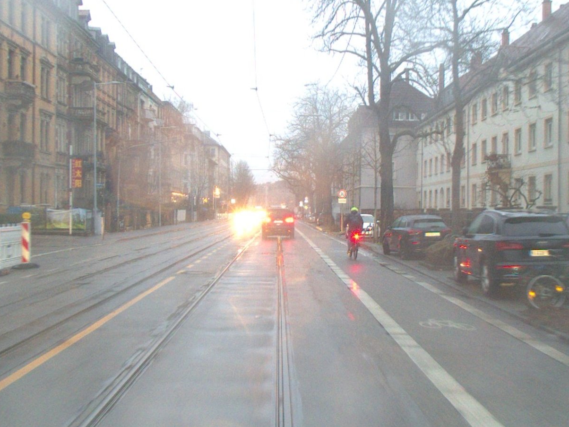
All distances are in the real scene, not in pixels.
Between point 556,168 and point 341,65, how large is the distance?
19070 millimetres

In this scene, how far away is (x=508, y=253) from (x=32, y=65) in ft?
148

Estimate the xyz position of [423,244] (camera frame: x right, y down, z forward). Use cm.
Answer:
(464, 98, 2541)

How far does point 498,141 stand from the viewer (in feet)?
171

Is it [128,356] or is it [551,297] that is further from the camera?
[551,297]

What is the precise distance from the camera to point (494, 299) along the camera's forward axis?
14718mm

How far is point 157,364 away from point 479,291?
995 cm

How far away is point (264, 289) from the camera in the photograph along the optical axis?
1509 centimetres

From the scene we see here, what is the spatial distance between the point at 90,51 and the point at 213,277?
179 feet

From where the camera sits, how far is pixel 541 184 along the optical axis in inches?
1714

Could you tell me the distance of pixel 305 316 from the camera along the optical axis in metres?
11.5

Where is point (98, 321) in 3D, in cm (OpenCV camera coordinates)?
(-263, 145, 1080)

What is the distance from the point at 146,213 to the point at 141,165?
711 cm

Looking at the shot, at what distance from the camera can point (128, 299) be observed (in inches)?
519

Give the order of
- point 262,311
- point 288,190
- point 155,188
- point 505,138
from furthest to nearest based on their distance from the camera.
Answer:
1. point 155,188
2. point 288,190
3. point 505,138
4. point 262,311

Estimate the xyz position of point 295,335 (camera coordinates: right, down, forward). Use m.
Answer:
(0.14, 1.50, 9.82)

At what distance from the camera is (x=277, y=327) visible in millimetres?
10354

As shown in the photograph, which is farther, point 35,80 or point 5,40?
point 35,80

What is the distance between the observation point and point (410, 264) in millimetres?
23294

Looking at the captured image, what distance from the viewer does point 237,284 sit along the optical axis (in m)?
16.3

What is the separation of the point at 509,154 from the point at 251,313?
41340mm

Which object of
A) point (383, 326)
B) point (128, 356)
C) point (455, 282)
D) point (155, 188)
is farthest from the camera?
point (155, 188)

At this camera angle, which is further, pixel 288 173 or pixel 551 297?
pixel 288 173
